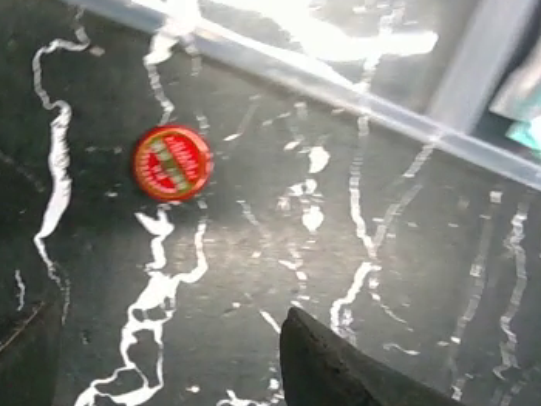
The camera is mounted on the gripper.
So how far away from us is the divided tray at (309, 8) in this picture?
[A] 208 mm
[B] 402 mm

[A] 208 mm

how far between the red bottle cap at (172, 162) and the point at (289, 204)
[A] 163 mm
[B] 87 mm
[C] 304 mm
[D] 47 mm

[D] 47 mm

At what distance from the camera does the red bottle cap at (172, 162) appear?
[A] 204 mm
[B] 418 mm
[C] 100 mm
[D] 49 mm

[A] 204 mm

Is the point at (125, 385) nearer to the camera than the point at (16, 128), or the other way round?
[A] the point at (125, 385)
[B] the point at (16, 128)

[B] the point at (16, 128)

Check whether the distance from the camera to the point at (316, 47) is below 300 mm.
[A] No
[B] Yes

[B] Yes

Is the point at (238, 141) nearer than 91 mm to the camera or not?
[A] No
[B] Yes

[A] No

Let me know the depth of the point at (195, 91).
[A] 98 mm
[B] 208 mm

[B] 208 mm

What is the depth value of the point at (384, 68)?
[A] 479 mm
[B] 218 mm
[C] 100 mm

[B] 218 mm

